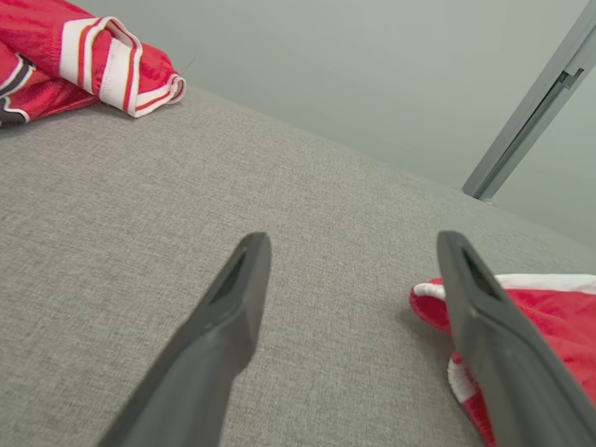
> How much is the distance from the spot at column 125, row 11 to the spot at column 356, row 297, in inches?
23.4 inches
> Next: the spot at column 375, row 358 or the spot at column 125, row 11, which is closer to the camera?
The spot at column 375, row 358
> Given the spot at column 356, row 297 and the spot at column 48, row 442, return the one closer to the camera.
The spot at column 48, row 442
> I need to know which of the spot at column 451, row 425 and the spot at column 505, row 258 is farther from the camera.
The spot at column 505, row 258
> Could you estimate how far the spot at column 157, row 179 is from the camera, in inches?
10.3 inches
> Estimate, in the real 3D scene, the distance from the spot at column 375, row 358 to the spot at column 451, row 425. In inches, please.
1.8 inches
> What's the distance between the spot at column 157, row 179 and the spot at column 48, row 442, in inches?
5.7 inches
